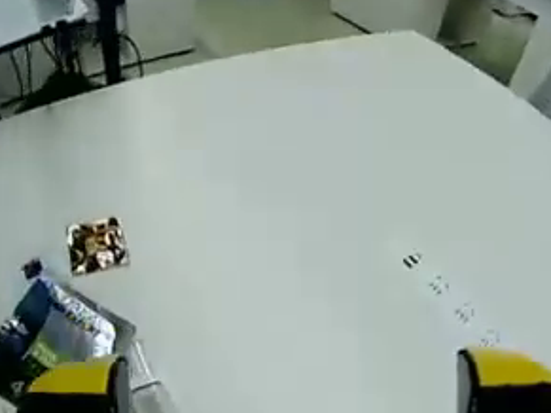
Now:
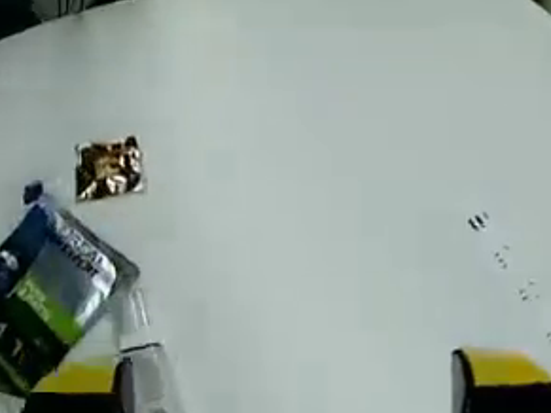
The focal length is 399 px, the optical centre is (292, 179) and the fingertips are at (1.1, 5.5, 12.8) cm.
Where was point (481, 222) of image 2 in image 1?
[415, 260]
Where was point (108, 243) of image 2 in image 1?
[106, 308]
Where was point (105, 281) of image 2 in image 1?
[107, 338]
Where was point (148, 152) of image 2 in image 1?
[127, 230]
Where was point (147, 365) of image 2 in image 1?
[151, 401]
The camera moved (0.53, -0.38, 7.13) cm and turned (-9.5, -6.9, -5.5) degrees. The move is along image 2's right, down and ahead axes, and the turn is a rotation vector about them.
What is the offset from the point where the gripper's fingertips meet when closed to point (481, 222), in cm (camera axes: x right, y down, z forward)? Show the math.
Same point in image 1: (415, 260)
Lens distortion: too large to triangulate
Depth by eye ≈ 33.8 cm
Right of the camera ≈ 17.5 cm
Down from the camera ≈ 4.0 cm
Offset = (right, down, depth) − fingertips = (17.5, 4.0, 33.8) − (1.1, 5.5, 12.8) = (16.4, -1.5, 21.0) cm
Is that point where the fingertips would close? no
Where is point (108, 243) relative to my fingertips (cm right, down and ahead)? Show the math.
Same point in image 1: (106, 308)
Lens distortion: too large to triangulate
Depth by eye ≈ 28.6 cm
Right of the camera ≈ -14.4 cm
Down from the camera ≈ 5.0 cm
Offset = (right, down, depth) − fingertips = (-14.4, 5.0, 28.6) − (1.1, 5.5, 12.8) = (-15.5, -0.5, 15.8) cm
Is that point where the fingertips would close? no
